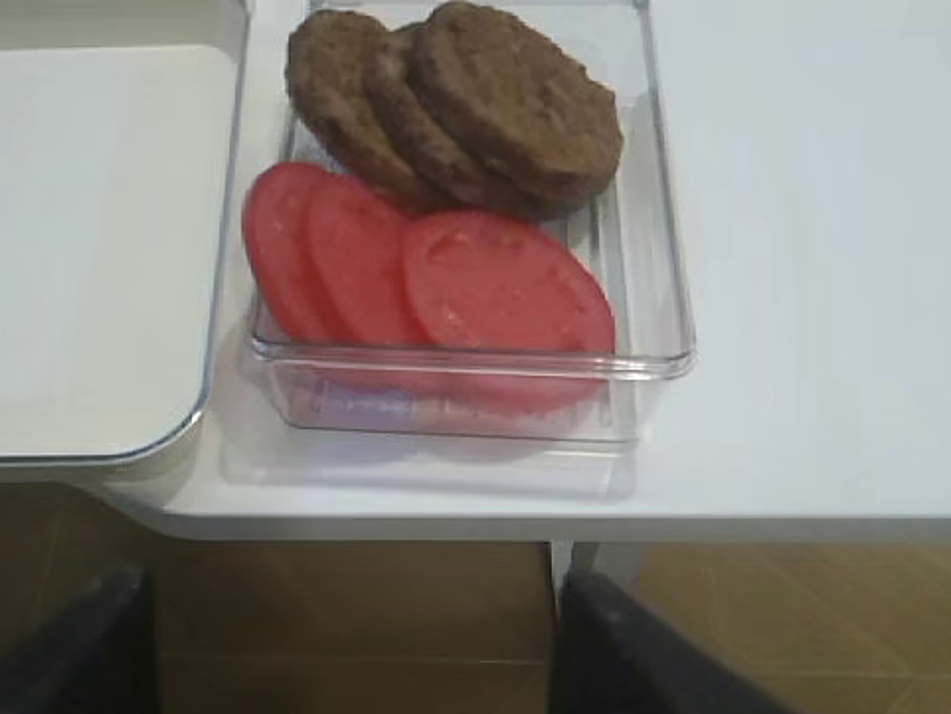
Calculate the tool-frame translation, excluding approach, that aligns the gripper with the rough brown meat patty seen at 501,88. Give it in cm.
right by 5.3, up by 5.9
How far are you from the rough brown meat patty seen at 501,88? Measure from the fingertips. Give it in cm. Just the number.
27.7
